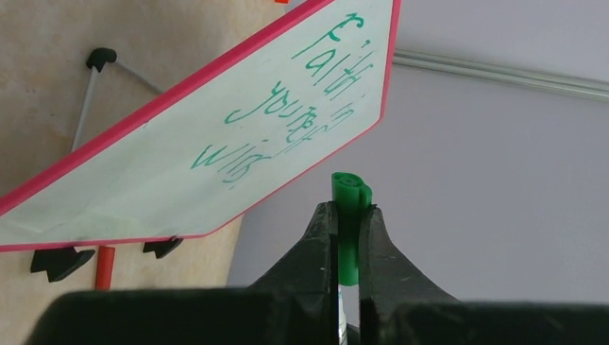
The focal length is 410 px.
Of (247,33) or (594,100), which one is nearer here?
(247,33)

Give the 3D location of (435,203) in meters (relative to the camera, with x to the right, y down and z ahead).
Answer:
(0.274, 0.065, 0.827)

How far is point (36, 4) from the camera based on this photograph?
0.874 ft

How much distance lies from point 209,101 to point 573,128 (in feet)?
2.88

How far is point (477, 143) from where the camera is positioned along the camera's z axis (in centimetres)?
84.8

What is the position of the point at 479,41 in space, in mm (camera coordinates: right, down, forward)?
(364, -274, 809)

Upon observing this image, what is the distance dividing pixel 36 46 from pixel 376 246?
0.887 ft

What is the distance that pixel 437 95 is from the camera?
88.6 cm

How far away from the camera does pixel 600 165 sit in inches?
31.60

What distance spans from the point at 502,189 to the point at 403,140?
23.2cm

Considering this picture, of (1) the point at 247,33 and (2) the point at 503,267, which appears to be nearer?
(1) the point at 247,33

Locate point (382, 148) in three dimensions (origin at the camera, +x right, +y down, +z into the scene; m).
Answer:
(0.170, -0.051, 0.870)

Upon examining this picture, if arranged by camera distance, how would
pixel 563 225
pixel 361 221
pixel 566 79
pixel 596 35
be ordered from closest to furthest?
1. pixel 361 221
2. pixel 596 35
3. pixel 563 225
4. pixel 566 79

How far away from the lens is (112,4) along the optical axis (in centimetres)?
33.2

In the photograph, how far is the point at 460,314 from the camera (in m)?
0.03

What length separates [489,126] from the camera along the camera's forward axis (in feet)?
2.80

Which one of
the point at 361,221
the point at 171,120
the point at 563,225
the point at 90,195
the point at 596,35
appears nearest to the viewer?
the point at 361,221

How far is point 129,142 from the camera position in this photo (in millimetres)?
225

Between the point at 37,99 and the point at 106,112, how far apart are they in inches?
2.75

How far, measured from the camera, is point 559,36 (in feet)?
2.42

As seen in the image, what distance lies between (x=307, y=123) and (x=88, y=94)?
0.564ft

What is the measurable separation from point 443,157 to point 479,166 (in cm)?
7.8

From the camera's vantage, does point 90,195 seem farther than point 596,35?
No
